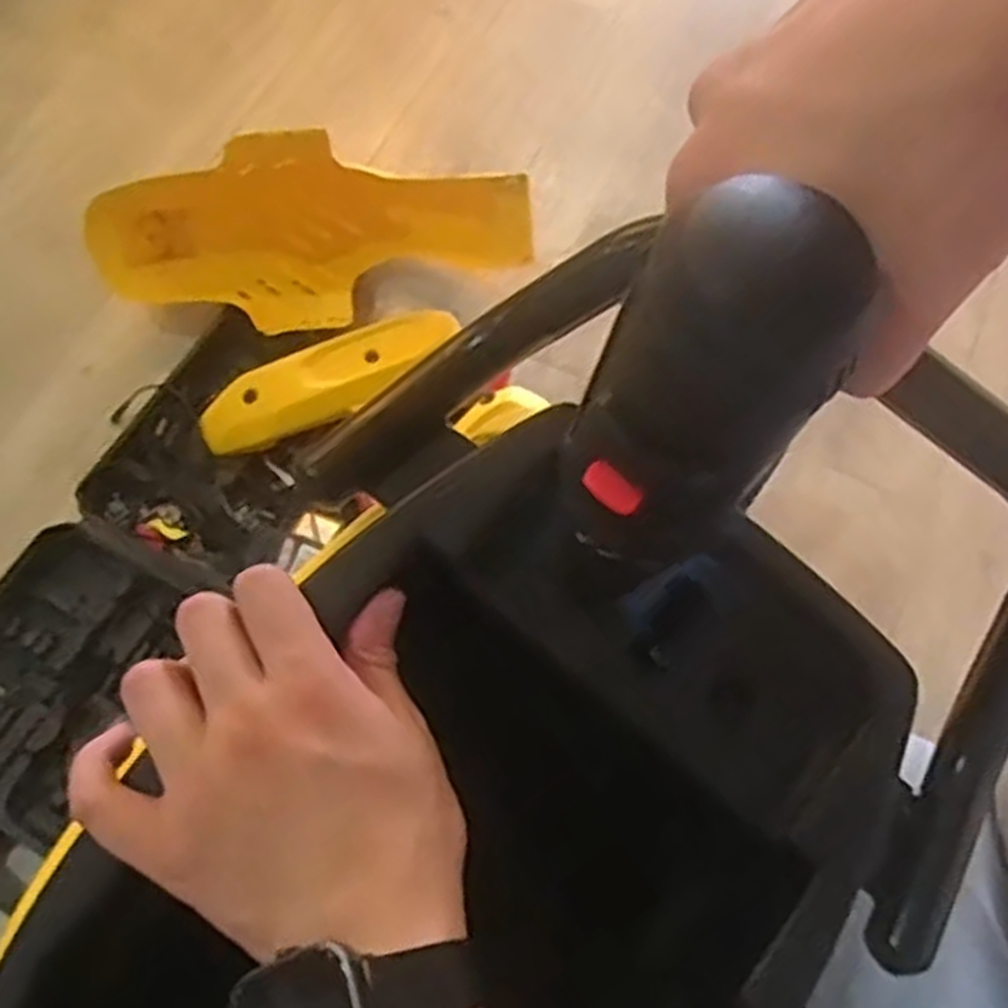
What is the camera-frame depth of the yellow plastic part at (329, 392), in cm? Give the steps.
Opposite edges: (201, 432), (459, 329)
Real size across the view ≈ 30.3 cm
Apparent size = √((459 − 201)² + (432 − 329)²) = 278 px
Focal length ≈ 1000 px
Depth = focal length × real size / apparent size = 1000 × 30.3 / 278 = 109.0 cm
